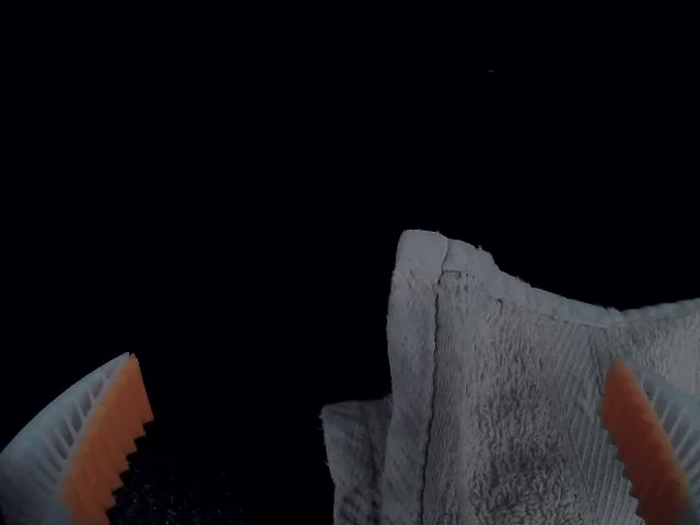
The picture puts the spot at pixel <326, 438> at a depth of 169 mm.
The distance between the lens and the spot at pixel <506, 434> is 175 mm.
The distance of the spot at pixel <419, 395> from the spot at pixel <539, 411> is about 41 mm.
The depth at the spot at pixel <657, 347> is 190 mm.
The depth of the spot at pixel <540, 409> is 180 mm.
